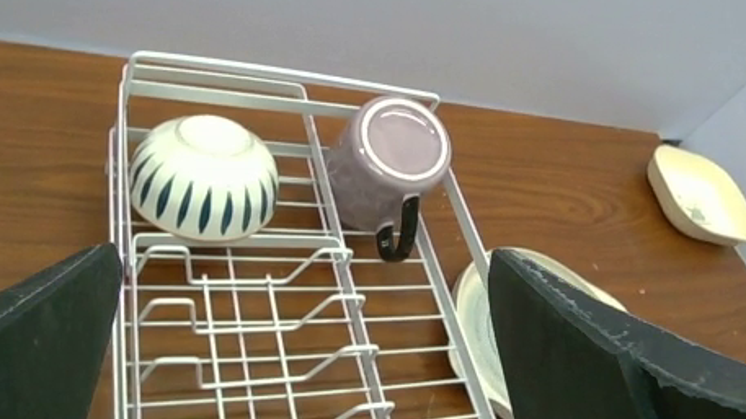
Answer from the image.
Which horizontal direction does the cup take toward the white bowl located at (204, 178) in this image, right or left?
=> Left.
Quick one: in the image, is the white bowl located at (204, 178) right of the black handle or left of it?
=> Left.
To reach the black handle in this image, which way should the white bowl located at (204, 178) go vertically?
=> Down.
